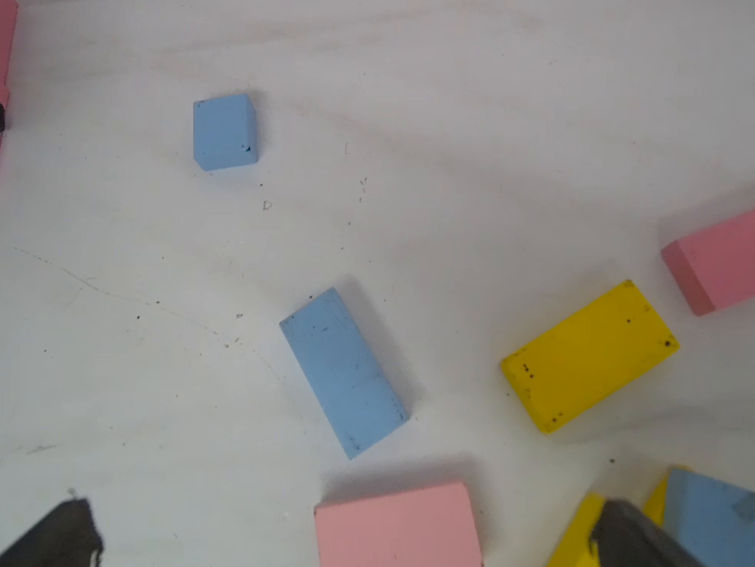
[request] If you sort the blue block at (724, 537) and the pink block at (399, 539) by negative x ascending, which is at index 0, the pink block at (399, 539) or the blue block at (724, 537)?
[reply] the blue block
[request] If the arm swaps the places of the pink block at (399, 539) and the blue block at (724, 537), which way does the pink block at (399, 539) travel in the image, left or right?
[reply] right
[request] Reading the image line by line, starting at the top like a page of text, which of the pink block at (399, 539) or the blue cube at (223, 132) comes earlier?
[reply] the blue cube
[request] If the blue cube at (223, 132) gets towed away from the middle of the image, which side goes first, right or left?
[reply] left
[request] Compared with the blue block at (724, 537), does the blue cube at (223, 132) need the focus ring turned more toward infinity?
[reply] yes
